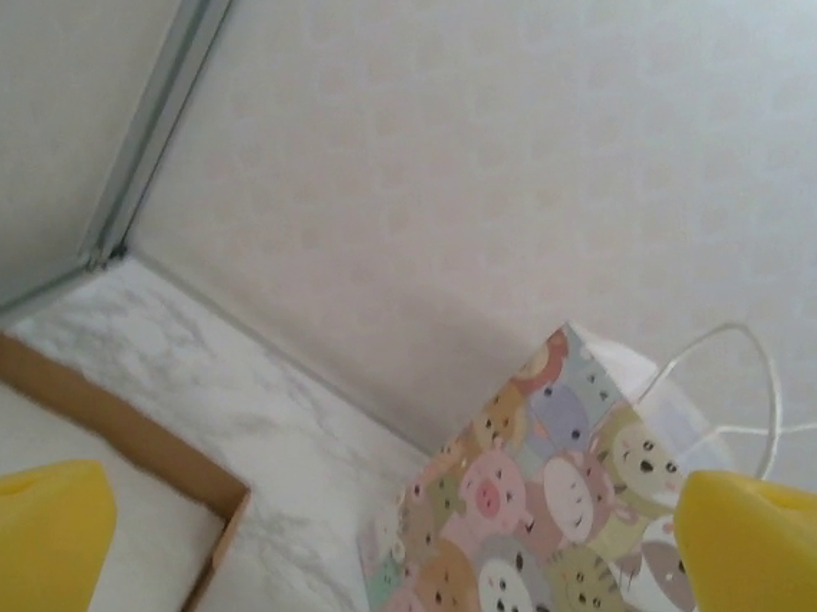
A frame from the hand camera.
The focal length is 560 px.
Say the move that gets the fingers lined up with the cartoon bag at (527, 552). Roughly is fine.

Right: 8 cm, then down: 22 cm

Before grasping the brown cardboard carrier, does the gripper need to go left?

Yes

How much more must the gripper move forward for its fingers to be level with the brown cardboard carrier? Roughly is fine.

Approx. 24 cm

